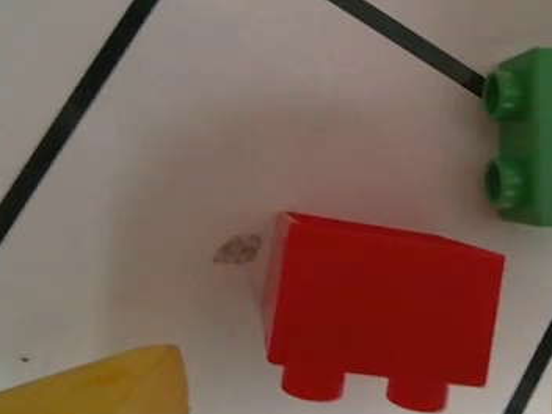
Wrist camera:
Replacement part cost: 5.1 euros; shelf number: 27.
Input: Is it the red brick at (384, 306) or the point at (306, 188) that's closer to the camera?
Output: the red brick at (384, 306)
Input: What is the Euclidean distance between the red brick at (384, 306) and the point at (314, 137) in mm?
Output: 40 mm
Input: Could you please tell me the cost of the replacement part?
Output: The replacement part costs 5.1 euros.
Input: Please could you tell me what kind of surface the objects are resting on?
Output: A pale surface with dark lines
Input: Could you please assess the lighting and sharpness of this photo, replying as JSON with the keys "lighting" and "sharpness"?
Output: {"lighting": "somewhat dim, with soft shadows", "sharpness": "slightly soft"}
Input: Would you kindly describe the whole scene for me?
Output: A red toy brick lies on a pale surface with its studs pointing towards the bottom of the photo. Part of a green toy brick shows at the right edge, and part of a smooth yellow object shows at the bottom left. Dark straight lines cross the surface, and there is a small greyish smudge beside the red brick.
